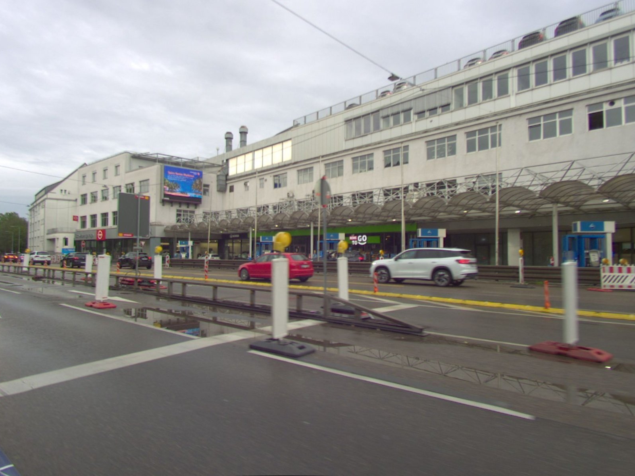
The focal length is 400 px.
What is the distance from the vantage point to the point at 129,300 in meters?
11.4

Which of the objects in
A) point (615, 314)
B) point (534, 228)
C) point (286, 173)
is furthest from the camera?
point (286, 173)

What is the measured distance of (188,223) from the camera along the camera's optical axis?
185 feet

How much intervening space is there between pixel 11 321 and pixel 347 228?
3648 centimetres

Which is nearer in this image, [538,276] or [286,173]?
[538,276]

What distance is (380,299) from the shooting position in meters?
12.9

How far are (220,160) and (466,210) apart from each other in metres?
43.9

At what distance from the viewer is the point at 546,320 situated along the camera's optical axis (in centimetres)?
1002

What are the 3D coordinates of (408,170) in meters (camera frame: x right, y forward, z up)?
(8.52, 37.97, 6.13)

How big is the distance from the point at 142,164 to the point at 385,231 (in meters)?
42.2

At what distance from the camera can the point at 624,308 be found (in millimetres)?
10859

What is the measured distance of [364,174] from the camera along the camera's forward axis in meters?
41.7

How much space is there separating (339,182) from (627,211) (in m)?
24.8

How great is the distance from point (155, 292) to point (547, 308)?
1082 centimetres

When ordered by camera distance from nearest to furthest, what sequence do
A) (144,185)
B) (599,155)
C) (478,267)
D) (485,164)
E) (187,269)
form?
(478,267)
(599,155)
(485,164)
(187,269)
(144,185)

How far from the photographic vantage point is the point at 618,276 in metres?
16.7

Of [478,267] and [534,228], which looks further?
[534,228]

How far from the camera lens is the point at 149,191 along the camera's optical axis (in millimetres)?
54004

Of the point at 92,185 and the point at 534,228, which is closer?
the point at 534,228

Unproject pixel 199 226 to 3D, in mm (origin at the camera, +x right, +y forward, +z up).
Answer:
(-14090, 46175, 1333)

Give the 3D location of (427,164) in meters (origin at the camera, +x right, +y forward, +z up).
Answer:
(9.87, 36.77, 6.47)

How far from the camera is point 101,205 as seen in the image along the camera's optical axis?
6322 centimetres

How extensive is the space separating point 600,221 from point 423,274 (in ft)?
40.6
